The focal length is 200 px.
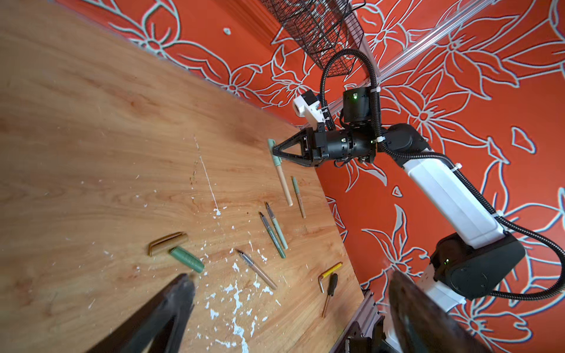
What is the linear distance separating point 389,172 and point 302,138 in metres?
0.557

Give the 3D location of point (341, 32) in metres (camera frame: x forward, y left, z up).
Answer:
(0.608, -0.166, 0.393)

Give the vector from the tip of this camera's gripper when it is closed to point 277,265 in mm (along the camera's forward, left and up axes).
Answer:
(378, 22, -163)

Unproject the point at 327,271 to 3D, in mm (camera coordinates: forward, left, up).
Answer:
(615, -125, -293)

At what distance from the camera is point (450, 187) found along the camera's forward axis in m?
0.338

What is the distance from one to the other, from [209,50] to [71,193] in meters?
0.434

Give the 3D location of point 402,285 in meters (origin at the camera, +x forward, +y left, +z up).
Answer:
(0.086, -0.050, -0.047)

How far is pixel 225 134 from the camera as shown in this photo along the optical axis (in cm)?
53.4

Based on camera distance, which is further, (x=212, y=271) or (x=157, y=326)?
(x=212, y=271)

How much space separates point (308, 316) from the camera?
0.475 meters

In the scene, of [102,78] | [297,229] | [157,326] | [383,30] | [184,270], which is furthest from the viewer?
[383,30]

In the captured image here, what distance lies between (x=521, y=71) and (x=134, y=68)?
3.467ft

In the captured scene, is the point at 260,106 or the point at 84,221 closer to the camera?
the point at 84,221

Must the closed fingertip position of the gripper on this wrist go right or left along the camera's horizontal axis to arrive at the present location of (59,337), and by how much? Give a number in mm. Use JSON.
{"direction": "left", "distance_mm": 232}

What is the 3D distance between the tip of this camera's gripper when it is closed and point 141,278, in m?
0.281

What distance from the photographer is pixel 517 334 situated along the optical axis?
22.41 inches

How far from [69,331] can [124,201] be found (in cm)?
14.4

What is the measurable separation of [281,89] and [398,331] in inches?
29.53

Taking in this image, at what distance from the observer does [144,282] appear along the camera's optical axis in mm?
272

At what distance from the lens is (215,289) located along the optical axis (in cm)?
33.9

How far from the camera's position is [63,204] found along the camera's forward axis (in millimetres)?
245

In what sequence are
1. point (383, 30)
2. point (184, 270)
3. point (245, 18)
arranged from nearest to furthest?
point (184, 270)
point (245, 18)
point (383, 30)

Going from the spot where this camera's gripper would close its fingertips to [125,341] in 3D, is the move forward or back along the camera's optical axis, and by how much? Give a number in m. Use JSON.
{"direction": "back", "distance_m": 0.034}

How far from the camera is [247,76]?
645 millimetres

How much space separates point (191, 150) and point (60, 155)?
0.625ft

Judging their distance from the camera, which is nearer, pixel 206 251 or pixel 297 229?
pixel 206 251

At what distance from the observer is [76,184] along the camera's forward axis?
0.859ft
